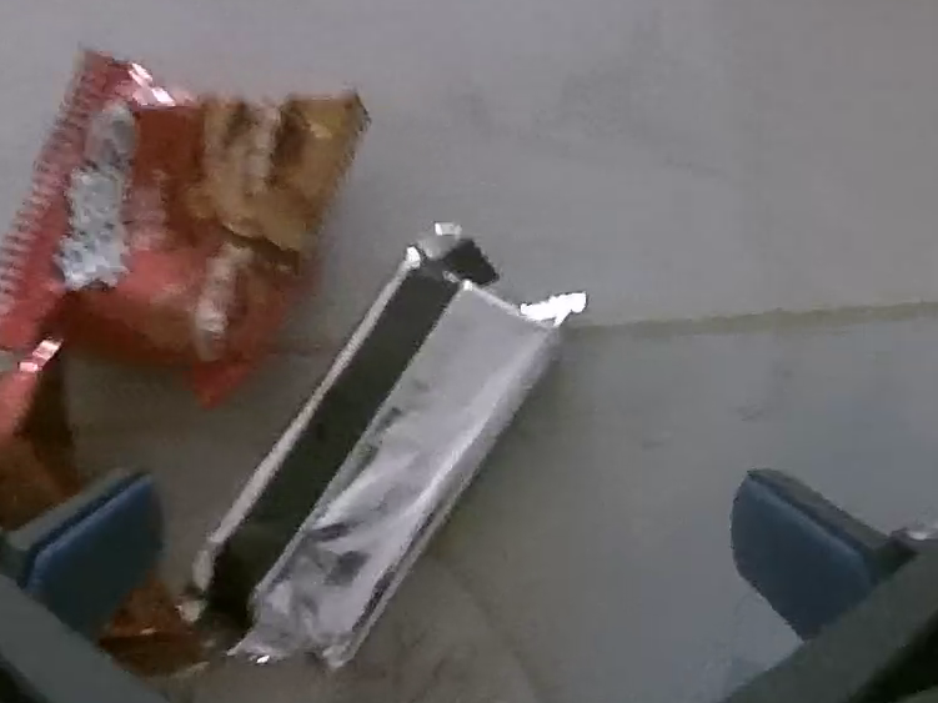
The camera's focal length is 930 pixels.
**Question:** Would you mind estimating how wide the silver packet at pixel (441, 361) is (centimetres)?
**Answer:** For the silver packet at pixel (441, 361), the width is 4.6 centimetres.

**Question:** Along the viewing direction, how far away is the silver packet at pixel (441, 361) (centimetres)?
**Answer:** The camera sees the silver packet at pixel (441, 361) at a depth of 24.2 centimetres.

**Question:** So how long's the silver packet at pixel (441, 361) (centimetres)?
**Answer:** Physically, the silver packet at pixel (441, 361) is about 11.7 centimetres in length.

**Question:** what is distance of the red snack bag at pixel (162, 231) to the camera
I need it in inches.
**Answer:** The camera sees the red snack bag at pixel (162, 231) at a depth of 9.9 inches.

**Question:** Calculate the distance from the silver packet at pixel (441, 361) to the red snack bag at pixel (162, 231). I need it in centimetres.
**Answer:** The distance from the silver packet at pixel (441, 361) to the red snack bag at pixel (162, 231) is 8.5 centimetres.

